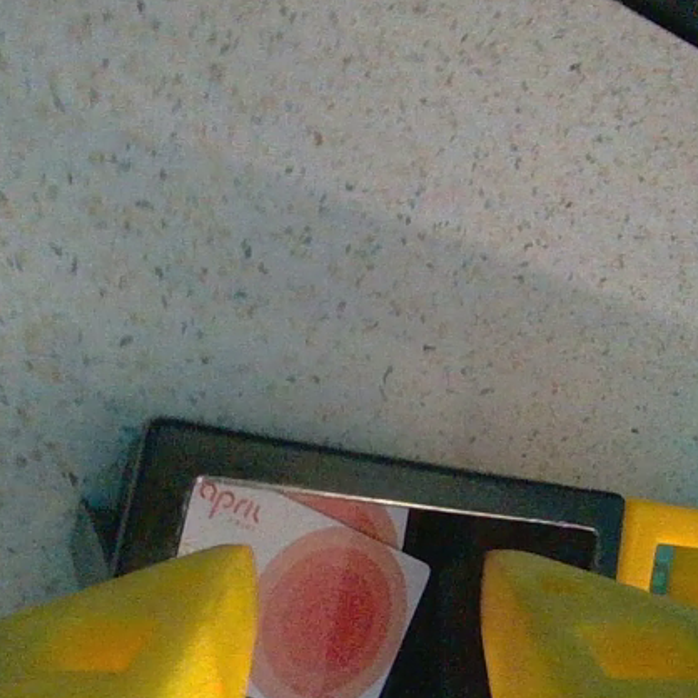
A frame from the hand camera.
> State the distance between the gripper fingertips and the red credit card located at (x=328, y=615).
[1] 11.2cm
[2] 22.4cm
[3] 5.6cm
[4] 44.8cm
1
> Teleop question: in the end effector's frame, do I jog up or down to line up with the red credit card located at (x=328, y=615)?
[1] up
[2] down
2
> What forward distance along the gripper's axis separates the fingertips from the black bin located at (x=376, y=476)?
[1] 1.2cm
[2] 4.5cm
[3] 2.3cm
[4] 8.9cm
2
